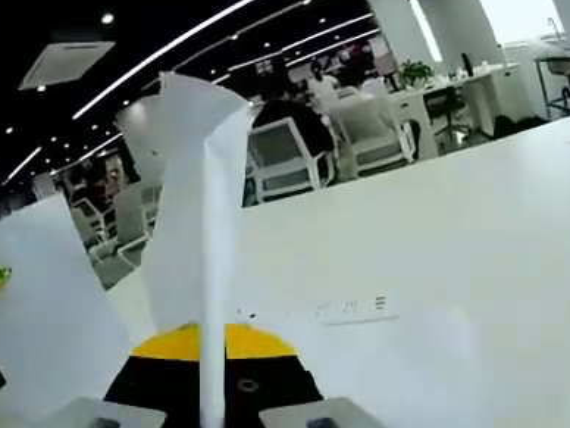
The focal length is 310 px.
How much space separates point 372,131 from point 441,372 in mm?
2171

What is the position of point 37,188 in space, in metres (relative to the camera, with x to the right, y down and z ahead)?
(-4.323, -0.367, 4.169)

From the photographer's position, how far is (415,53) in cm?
468.1

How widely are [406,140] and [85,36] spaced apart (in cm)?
324.6

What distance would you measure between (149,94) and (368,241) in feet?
19.206

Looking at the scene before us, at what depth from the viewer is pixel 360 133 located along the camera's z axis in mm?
2239

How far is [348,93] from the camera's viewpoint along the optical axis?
2238 mm

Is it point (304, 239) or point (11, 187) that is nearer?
point (304, 239)

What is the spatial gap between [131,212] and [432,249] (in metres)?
2.280

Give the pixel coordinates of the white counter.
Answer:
(506,271)

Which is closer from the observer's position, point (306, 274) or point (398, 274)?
point (398, 274)

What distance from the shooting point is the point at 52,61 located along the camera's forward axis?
2229 millimetres

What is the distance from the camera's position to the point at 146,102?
16.906 feet

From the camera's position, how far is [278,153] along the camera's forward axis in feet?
7.019

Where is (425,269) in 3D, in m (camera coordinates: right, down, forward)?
(0.212, 0.084, 0.422)

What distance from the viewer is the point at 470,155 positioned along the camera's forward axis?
73.8cm

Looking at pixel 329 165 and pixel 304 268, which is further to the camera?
pixel 329 165

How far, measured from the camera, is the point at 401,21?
14.719 feet
